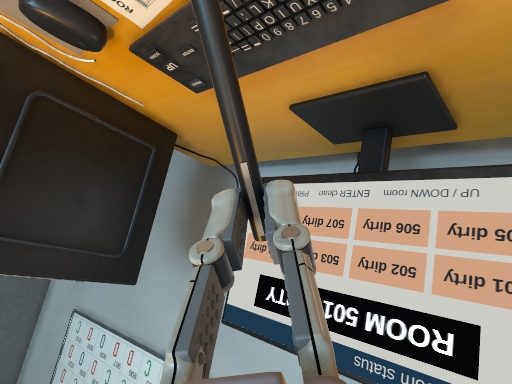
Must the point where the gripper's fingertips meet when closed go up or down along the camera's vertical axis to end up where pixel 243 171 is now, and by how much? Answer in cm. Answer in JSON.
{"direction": "up", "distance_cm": 2.0}

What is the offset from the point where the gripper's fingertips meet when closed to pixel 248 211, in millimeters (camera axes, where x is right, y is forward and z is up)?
(-3, 10, 3)

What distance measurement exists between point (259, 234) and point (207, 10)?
0.087 m

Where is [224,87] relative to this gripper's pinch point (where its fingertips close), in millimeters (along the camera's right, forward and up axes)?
(-11, -12, 49)

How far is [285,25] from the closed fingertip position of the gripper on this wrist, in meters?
0.332

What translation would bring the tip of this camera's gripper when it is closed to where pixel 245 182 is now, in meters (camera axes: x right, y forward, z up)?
(-0.004, 0.002, 0.015)

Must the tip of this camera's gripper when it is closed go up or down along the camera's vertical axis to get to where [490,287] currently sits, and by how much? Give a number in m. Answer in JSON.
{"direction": "down", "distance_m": 0.103}

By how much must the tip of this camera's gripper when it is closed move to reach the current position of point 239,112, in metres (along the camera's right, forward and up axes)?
(-0.006, -0.007, 0.041)

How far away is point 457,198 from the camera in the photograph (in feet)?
1.447

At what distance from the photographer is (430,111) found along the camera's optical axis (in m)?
0.514

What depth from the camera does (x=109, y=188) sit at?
2.388ft

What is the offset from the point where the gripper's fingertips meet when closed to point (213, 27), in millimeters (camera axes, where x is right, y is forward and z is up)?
(-14, -20, 67)

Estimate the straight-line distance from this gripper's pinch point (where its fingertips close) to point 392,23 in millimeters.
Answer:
361

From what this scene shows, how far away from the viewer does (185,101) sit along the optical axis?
68.6cm

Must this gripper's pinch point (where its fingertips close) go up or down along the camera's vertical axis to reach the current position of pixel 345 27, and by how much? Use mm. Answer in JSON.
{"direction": "up", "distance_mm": 202}

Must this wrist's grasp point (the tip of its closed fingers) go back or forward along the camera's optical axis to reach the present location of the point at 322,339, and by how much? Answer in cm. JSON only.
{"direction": "back", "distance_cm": 5.7}

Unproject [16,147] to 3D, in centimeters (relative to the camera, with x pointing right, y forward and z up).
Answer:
(-43.2, 58.5, 8.0)

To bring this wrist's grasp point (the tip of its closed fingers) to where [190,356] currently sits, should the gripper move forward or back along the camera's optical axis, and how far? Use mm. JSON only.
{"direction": "back", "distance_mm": 53}
